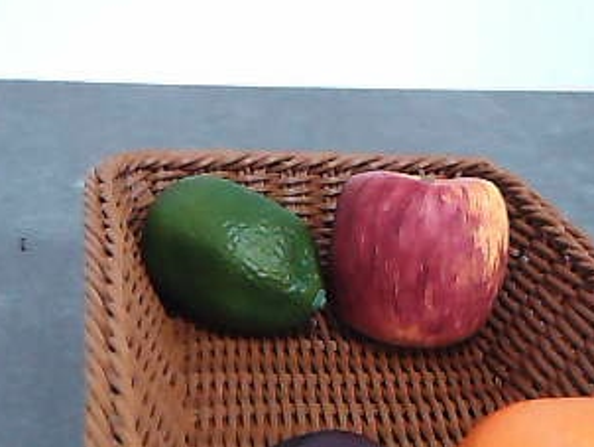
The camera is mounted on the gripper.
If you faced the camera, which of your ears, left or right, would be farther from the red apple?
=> right
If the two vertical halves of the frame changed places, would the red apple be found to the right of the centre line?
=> no
